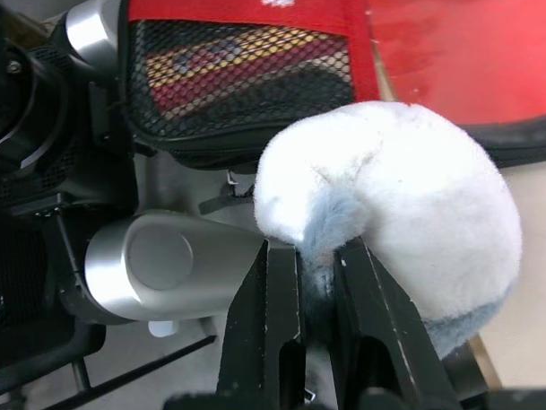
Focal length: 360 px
1. Tell me if the point at (349,262) is beyond 0.05 meters from the camera. Reply YES or NO.
YES.
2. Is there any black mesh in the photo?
Yes, there is.
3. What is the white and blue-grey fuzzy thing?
It is a soft, plush item, like a stuffed toy.
4. If you measured from the camera, would the point at (177,67) or the point at (292,330) be closer?
The point at (292,330).
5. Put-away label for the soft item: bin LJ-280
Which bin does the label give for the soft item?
The label gives bin LJ-280.
6. Is the spot at (238,63) nearer the camera than the point at (411,274) is? Reply YES or NO.
NO.
7. depth of the pale blue-grey fluffy pompom at (395,212)
(in meters)
Around 0.092 meters.
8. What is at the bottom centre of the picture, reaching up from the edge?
Black gripper jaws
